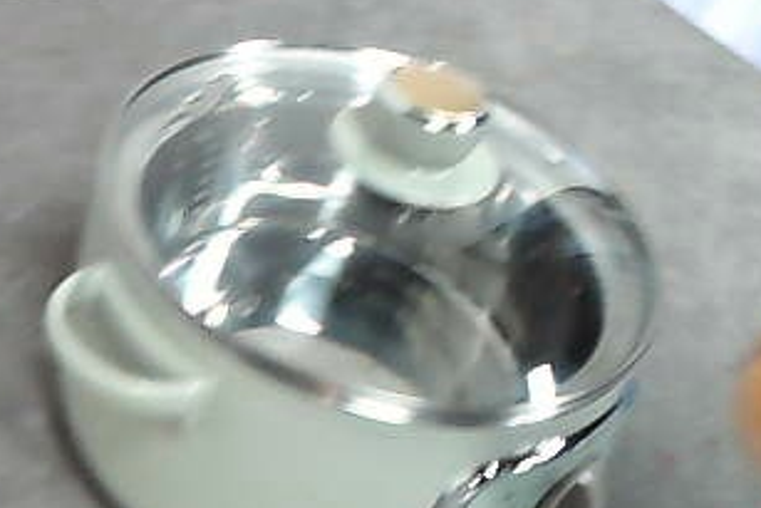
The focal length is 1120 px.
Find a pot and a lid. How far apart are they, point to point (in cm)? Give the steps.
Pot: at (345, 325), depth ≈ 57.8 cm
Lid: at (412, 283), depth ≈ 56.5 cm
Offset across the image ≈ 3.9 cm
Depth offset = 57.8 - 56.5 = 1.3 cm
Straight-line distance = sqrt(offset across the image^2 + depth offset^2) = sqrt(3.9^2 + 1.3^2) = 4.1 cm
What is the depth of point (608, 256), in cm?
50.2
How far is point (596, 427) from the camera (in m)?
0.431
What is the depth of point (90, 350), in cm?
41.2
